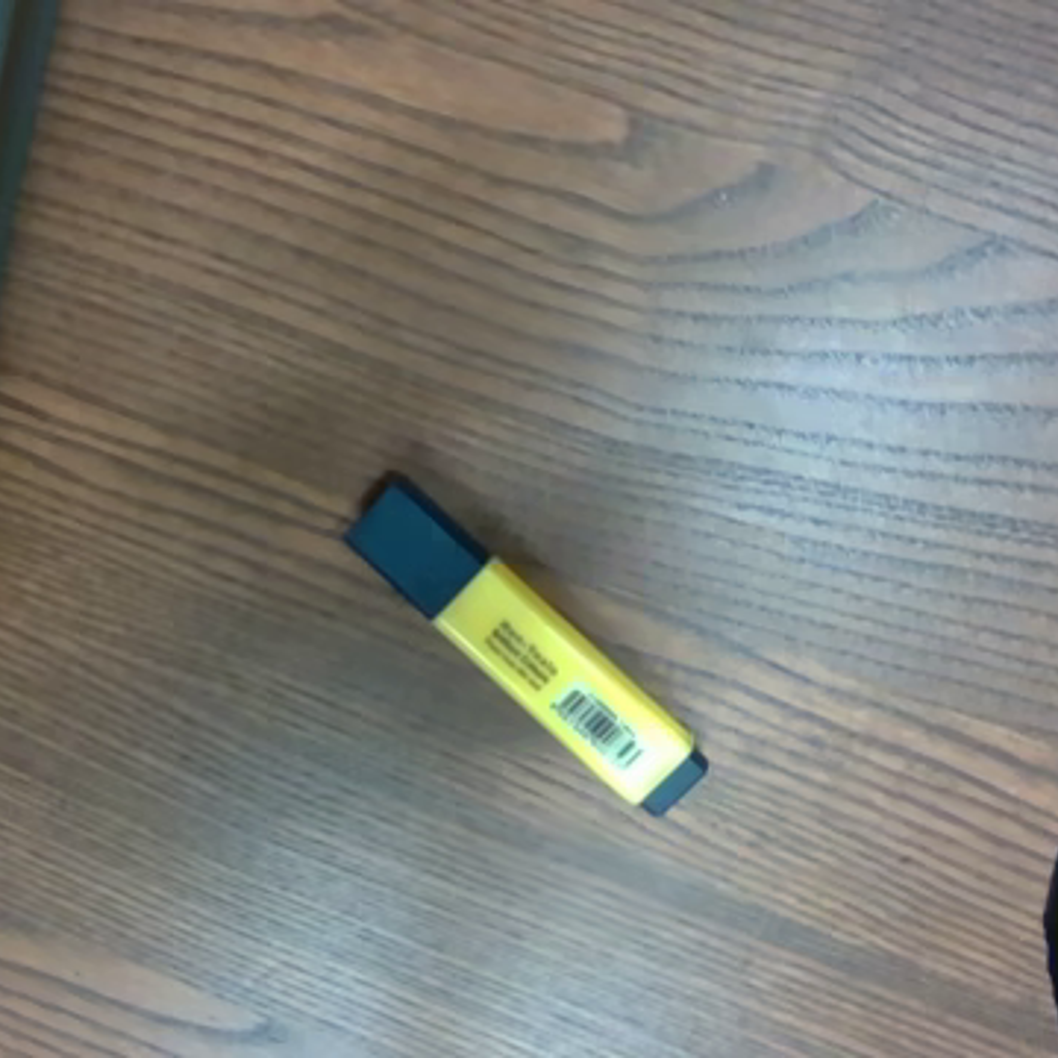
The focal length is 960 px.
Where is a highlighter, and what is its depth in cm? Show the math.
Position in the image: (595, 709)
Edge pixels: (369, 504), (684, 791)
Apparent size = sqrt((684 - 369)^2 + (791 - 504)^2) = 426 px
True size: about 11.4 cm
Distance from the camera = focal length * true size / apparent size = 960 * 11.4 / 426 = 25.7 cm
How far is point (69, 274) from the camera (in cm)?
26.7
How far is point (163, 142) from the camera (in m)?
0.260
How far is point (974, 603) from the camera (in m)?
0.256
